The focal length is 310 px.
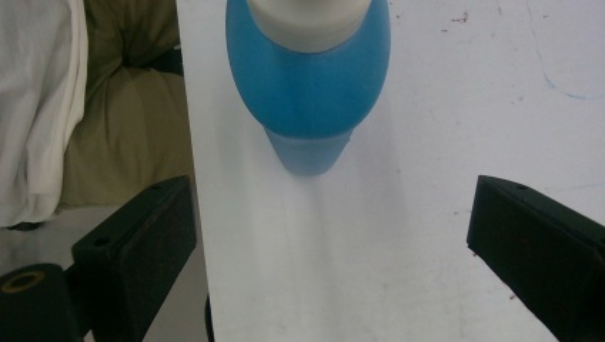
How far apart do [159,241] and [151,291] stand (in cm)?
1.1

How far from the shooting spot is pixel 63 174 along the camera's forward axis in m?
0.339

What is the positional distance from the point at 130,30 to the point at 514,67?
442mm

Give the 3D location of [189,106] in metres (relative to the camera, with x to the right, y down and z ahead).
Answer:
(-0.095, -0.054, 0.259)

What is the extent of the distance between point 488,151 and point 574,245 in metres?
0.219

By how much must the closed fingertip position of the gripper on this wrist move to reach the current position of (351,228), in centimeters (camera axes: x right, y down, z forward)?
(3.1, 4.0, 13.7)

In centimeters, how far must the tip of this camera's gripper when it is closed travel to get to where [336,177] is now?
14.2

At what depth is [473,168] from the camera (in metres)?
0.254

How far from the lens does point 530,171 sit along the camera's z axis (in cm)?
25.4

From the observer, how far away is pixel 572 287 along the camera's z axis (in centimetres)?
6.4

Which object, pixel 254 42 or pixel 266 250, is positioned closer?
pixel 254 42

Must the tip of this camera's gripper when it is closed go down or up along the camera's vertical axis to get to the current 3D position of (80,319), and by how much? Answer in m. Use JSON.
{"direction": "down", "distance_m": 0.023}

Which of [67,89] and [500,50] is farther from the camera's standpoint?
[67,89]

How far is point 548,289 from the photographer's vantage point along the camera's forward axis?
70 mm

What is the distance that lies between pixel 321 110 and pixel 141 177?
332mm

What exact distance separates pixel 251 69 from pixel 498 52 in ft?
0.855

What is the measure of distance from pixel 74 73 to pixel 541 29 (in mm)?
453

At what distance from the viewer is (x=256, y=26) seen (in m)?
0.085

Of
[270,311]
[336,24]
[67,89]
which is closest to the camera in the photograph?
[336,24]

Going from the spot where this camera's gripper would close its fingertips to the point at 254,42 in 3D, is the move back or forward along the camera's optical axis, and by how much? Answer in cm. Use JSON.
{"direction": "back", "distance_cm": 2.4}

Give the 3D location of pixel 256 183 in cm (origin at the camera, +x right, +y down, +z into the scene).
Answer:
(-3.8, 1.0, 25.3)

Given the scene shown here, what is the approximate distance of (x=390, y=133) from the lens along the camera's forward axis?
0.257 meters

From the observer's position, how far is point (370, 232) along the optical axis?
9.81 inches

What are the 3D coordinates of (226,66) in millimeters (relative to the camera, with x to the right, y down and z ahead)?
(-65, -88, 262)

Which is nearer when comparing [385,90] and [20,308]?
[20,308]

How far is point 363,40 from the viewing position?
88 mm

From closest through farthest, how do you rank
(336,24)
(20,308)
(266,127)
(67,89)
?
(20,308) → (336,24) → (266,127) → (67,89)
